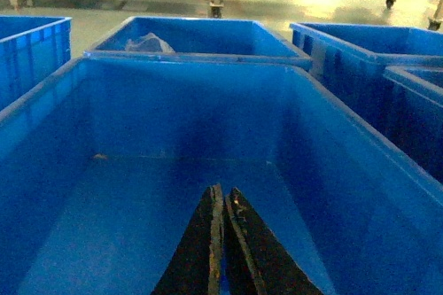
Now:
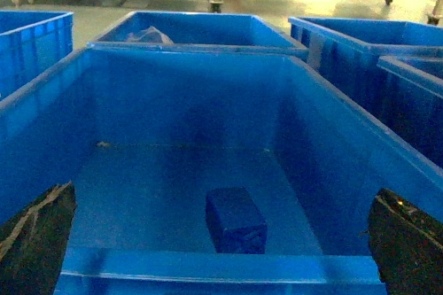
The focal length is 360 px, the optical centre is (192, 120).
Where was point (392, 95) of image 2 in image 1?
[400, 107]
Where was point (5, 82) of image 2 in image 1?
[0, 91]
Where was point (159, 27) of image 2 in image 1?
[158, 34]
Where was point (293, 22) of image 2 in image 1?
[295, 28]
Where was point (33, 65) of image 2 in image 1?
[28, 74]
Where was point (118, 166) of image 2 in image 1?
[115, 180]
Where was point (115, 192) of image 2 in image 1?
[112, 209]
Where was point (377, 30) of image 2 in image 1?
[381, 37]
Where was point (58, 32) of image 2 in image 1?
[55, 38]
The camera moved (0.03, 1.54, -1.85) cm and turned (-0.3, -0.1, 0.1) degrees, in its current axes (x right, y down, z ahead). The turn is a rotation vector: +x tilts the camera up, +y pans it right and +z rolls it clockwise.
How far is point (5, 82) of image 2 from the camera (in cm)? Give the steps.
Match in image 1: (0, 91)
Lens distortion: small
Without the rotation = (0, 91) rotated by (0.3, 0.1, -0.1) degrees = (1, 89)
Shift in y = 89 - 82 = 7 px, too small to triangulate
Depth ≈ 63.1 cm
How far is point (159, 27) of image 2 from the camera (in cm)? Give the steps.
Match in image 1: (158, 34)
Lens distortion: small
Without the rotation = (158, 34) rotated by (0.3, 0.1, -0.1) degrees = (158, 32)
Shift in y = 32 - 27 = 5 px, too small to triangulate
Depth ≈ 97.2 cm
